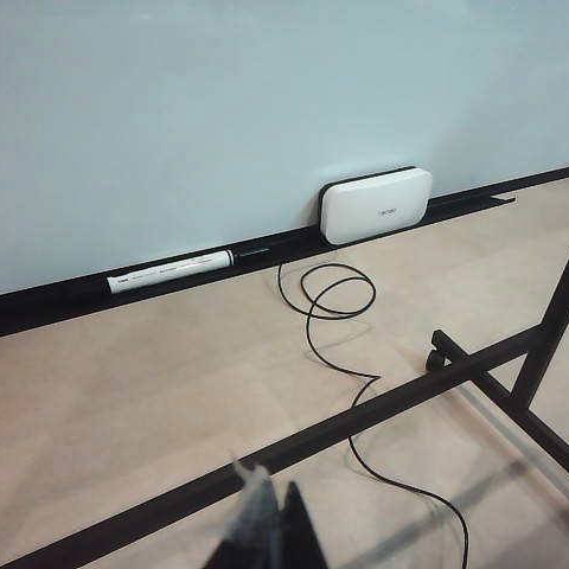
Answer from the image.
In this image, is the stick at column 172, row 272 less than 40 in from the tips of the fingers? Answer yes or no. yes
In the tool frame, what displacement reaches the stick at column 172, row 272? left: 5.1 in; down: 5.4 in; forward: 13.7 in
